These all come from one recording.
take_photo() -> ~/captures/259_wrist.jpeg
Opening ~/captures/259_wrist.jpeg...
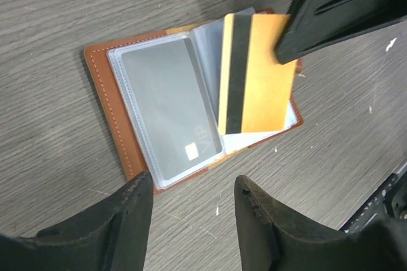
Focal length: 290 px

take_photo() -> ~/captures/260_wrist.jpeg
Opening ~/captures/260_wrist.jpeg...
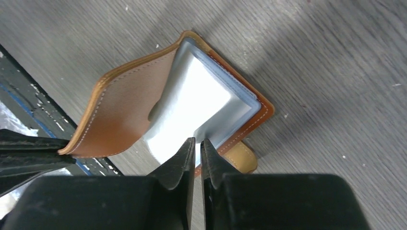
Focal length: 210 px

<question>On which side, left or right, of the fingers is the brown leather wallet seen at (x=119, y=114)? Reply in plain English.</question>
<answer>With the gripper as reference, the brown leather wallet seen at (x=119, y=114) sits to the left.</answer>
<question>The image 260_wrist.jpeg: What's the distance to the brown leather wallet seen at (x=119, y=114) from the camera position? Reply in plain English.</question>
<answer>Along the camera's viewing axis, the brown leather wallet seen at (x=119, y=114) is 11.4 cm out.</answer>
